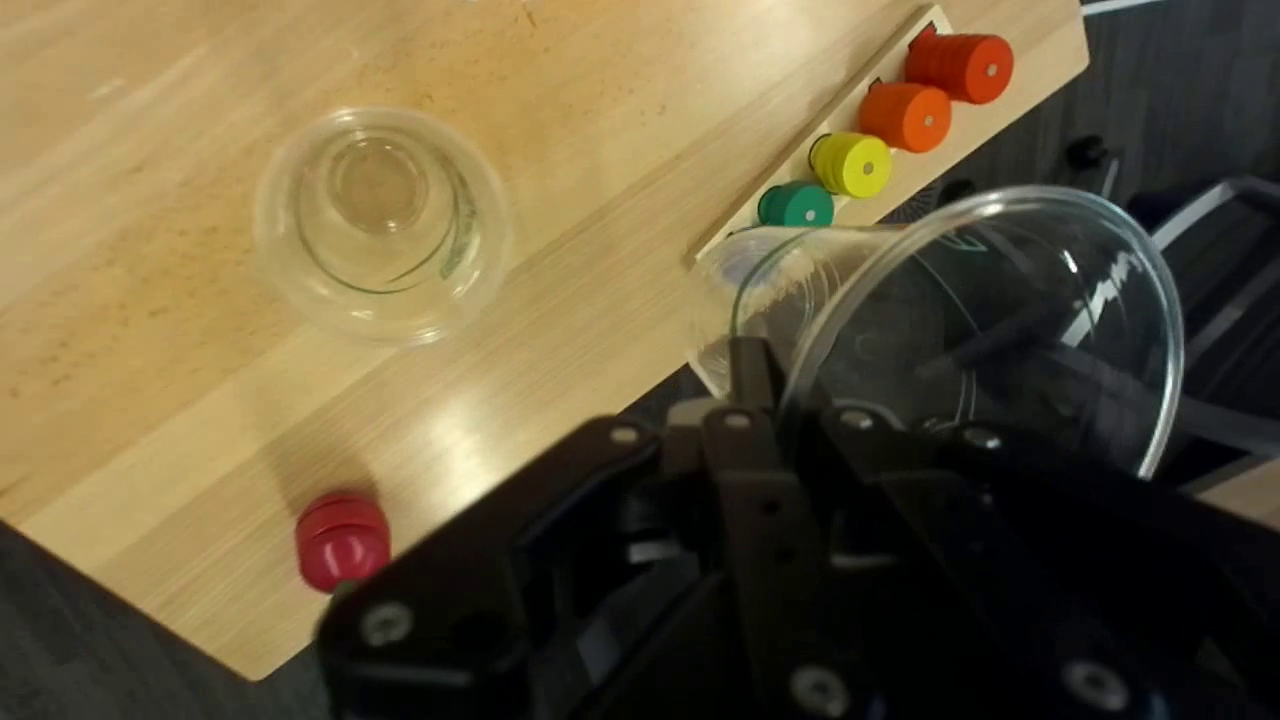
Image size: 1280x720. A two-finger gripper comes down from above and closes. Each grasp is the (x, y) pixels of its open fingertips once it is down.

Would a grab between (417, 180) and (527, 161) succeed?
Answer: Yes

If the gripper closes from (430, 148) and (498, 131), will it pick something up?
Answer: No

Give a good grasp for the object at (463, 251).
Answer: [[436, 235], [536, 217]]

